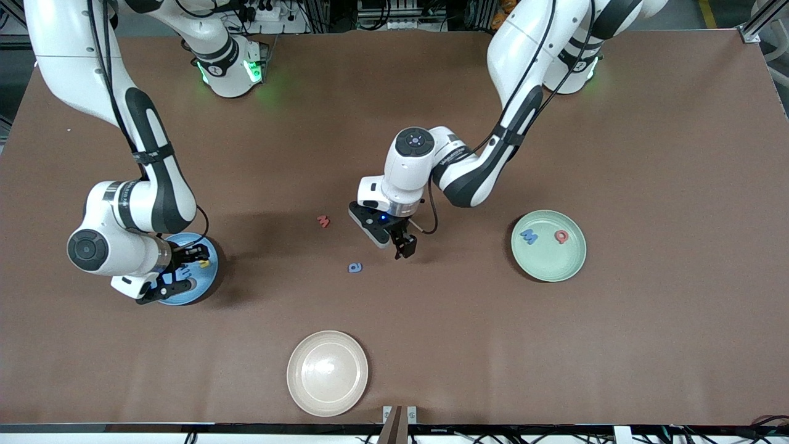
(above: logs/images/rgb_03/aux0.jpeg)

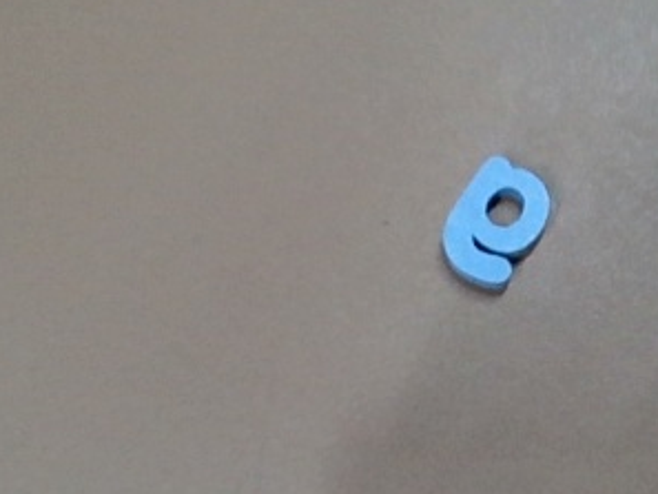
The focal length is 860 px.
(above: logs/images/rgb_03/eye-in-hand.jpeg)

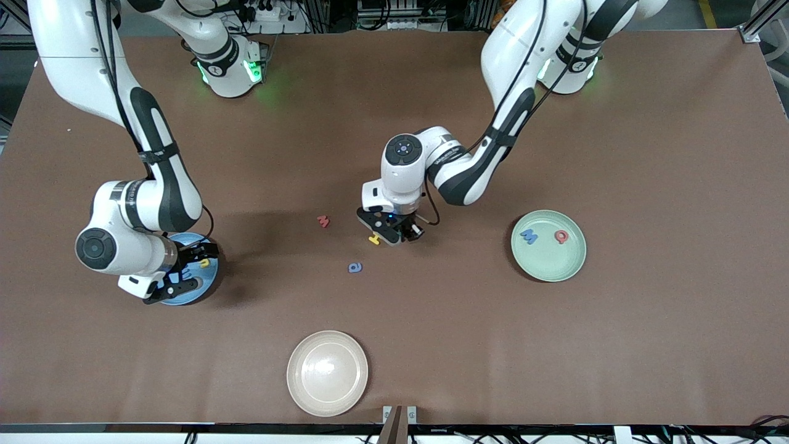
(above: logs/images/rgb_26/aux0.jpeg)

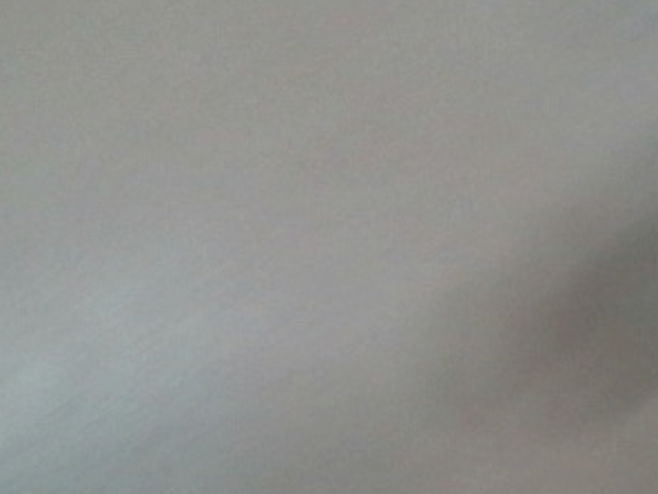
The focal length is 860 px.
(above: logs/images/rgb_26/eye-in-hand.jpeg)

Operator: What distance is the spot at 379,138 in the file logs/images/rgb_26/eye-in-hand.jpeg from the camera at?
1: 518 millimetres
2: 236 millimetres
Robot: 2
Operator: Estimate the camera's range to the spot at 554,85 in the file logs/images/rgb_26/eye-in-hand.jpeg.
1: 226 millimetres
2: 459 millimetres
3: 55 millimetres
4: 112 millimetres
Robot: 1
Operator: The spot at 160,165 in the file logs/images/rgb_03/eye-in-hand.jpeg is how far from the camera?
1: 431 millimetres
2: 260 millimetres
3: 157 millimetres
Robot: 2
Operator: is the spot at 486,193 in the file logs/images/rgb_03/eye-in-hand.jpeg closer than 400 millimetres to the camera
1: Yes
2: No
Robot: 1
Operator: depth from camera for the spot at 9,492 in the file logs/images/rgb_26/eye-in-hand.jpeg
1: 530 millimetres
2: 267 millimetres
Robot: 2
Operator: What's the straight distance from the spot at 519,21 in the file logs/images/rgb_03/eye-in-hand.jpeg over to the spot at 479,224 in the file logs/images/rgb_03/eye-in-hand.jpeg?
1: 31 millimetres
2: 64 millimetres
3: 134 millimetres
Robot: 2
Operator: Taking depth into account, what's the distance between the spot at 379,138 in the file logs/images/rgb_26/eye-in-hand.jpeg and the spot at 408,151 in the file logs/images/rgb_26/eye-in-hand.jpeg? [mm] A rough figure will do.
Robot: 9 millimetres
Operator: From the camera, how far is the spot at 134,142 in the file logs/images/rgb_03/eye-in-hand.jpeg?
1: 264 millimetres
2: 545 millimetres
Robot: 1
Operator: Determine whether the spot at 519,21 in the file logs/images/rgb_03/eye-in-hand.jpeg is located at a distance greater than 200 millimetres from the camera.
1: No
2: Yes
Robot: 2
